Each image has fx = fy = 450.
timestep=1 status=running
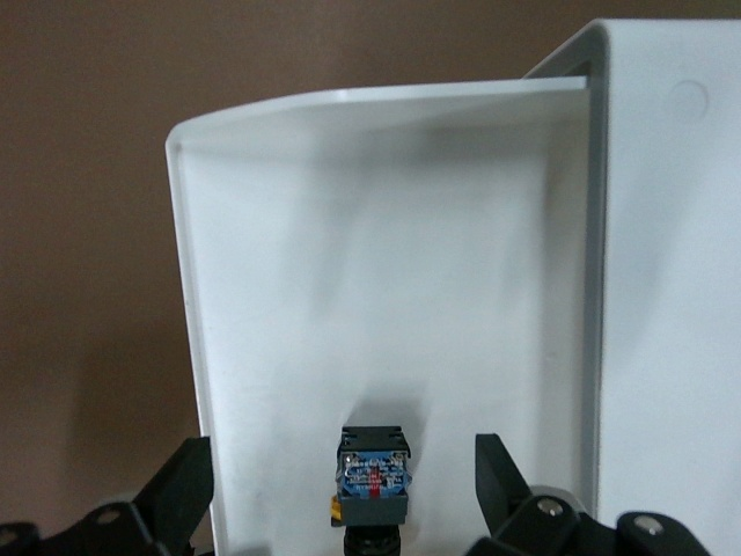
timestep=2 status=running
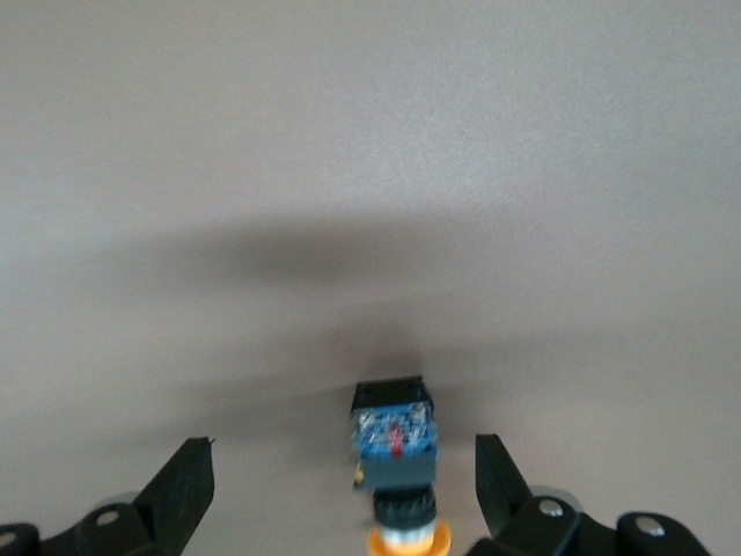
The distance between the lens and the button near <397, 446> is 186 mm.
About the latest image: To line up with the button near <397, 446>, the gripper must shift right.
